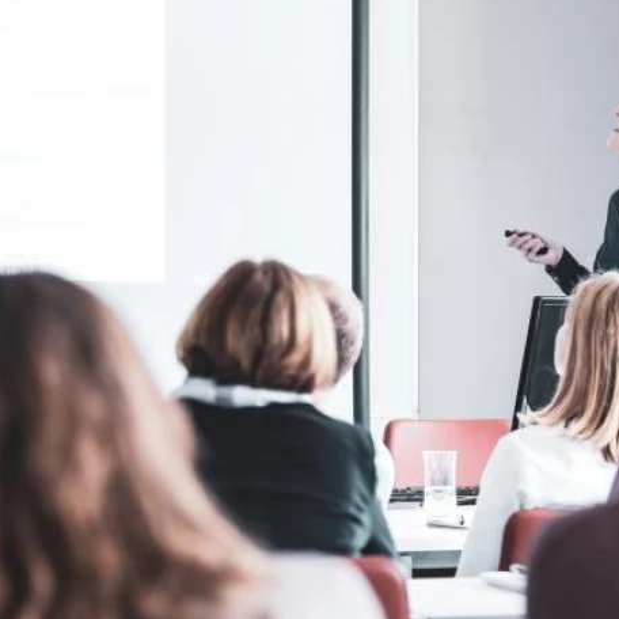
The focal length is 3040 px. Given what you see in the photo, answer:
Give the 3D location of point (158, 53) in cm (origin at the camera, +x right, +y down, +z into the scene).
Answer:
(-46, -78, 929)

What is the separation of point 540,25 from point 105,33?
101 inches

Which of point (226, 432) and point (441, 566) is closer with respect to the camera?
point (226, 432)

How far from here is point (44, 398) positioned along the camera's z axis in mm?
2251

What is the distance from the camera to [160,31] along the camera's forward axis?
9.29 metres

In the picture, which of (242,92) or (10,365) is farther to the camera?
(242,92)

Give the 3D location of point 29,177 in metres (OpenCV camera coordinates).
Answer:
(-0.84, -0.40, 9.12)

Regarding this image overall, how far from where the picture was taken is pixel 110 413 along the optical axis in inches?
90.0

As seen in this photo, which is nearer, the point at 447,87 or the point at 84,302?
the point at 84,302

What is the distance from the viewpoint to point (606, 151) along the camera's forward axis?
1138 centimetres

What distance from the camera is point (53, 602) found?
220 centimetres

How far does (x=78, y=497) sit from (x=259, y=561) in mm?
230

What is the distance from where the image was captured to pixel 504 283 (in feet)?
37.0

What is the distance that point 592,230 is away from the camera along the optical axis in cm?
1139

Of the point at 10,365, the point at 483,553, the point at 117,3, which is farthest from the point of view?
the point at 117,3

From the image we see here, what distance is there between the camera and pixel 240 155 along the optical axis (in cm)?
949

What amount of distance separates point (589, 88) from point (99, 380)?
9192 mm

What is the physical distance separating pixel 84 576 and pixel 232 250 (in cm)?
733

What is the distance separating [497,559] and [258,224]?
12.2ft

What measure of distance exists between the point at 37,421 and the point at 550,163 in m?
9.18

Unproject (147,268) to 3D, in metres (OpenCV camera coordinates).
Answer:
(-0.50, -0.13, 9.32)

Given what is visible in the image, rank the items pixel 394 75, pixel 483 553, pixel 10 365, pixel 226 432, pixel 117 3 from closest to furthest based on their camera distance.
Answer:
pixel 10 365 < pixel 226 432 < pixel 483 553 < pixel 117 3 < pixel 394 75

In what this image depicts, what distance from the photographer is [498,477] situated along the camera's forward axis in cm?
593
